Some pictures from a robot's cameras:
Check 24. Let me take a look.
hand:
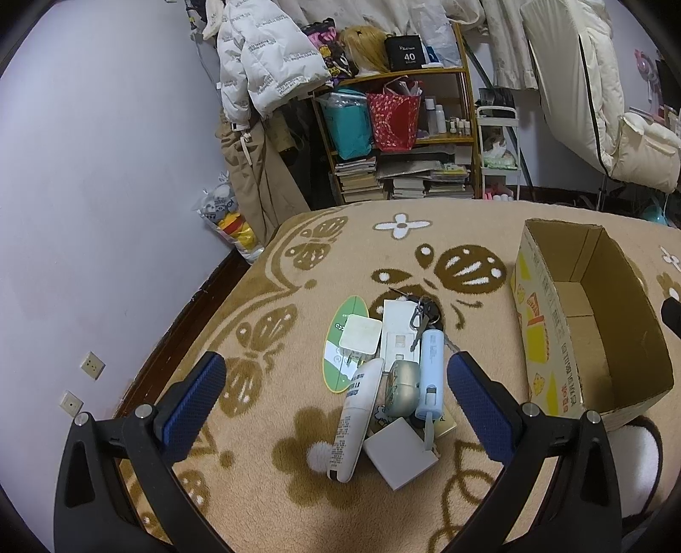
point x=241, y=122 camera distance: 91.4 centimeters
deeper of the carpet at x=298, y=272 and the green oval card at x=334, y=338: The carpet
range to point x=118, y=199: 76.9 centimeters
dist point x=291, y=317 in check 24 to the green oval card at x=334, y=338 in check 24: 9.0 centimeters
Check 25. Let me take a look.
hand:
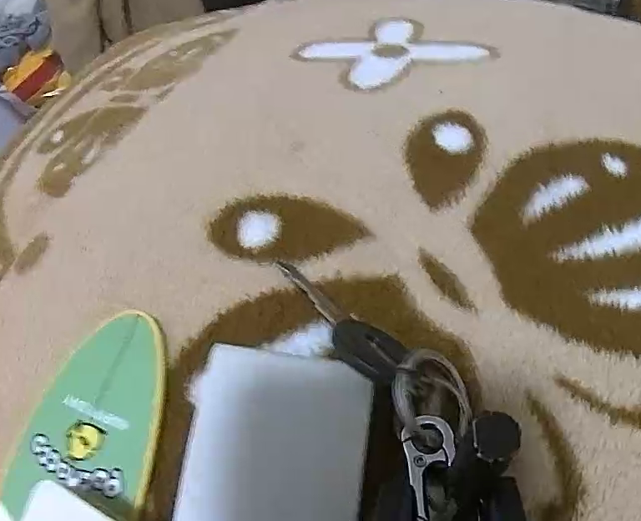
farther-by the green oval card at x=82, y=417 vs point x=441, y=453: 4.3 centimeters
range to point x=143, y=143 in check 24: 81.7 centimeters
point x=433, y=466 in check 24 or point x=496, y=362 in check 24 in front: Point x=433, y=466 in check 24
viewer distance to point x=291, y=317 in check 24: 39.8 centimeters
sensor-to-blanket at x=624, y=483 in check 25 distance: 11.7 centimeters
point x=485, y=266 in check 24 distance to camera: 37.5 centimeters
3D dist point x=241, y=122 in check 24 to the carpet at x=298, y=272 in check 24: 83.4 centimeters
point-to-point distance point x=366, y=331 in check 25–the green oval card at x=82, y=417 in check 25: 10.0 centimeters
